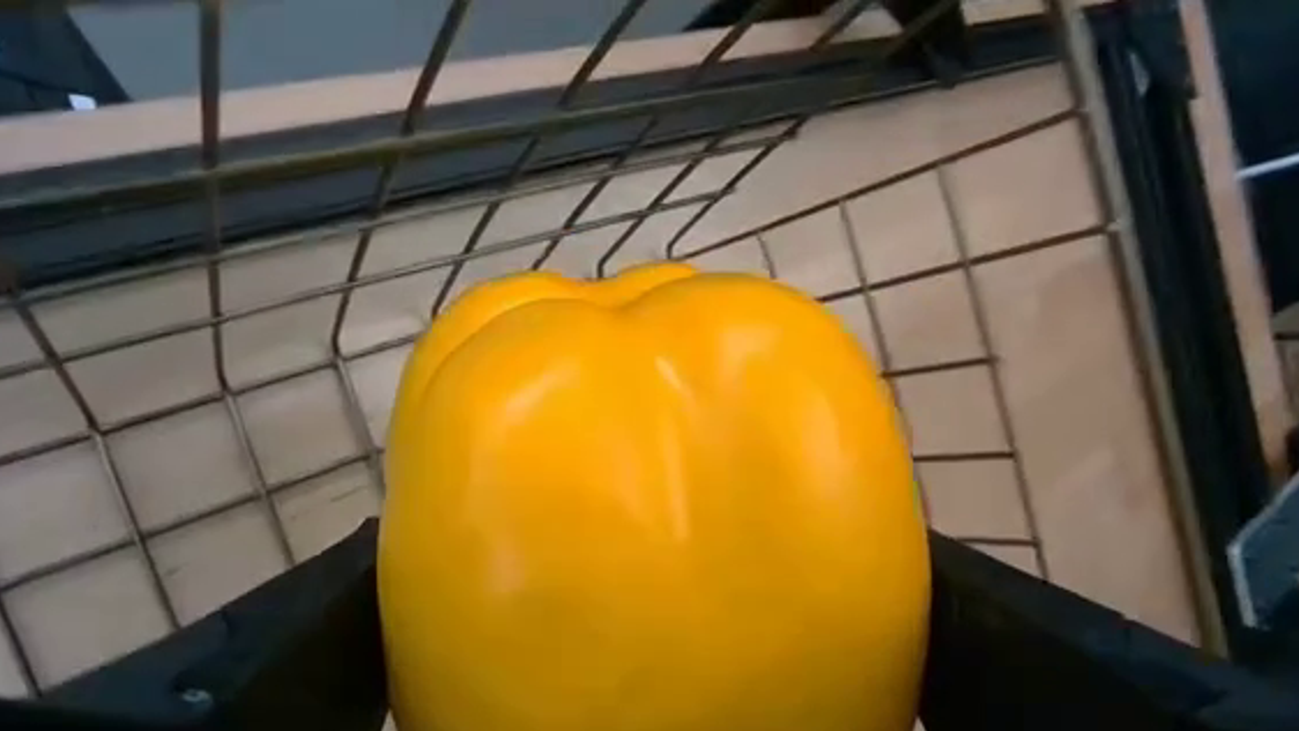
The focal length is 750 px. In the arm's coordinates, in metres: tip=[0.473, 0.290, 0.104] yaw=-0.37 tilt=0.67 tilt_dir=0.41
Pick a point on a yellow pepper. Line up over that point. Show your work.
Yellow pepper: pixel (648, 556)
Going straight down, the gripper lands at: (656, 555)
Error right in the picture ~ -0.016 m
Error up in the picture ~ 0.002 m
Picture right, in the arm's axes = (cos(yaw), sin(yaw)) = (cos(-0.37), sin(-0.37)) = (0.932, -0.362)
Picture up, in the arm's axes = (-sin(yaw), cos(yaw)) = (0.362, 0.932)
Move = error right * picture right + error up * picture up = -0.016 * (0.932, -0.362) + 0.002 * (0.362, 0.932) = (-0.014, 0.008) m
Target = tip + move = (0.473, 0.290) + (-0.014, 0.008) = (0.459, 0.298) m
Distance to move = sqrt((-0.014)**2 + 0.008**2) = 0.016 m
Lined up to begin with (within 0.02 m)? 0.016 < 0.02, so yes
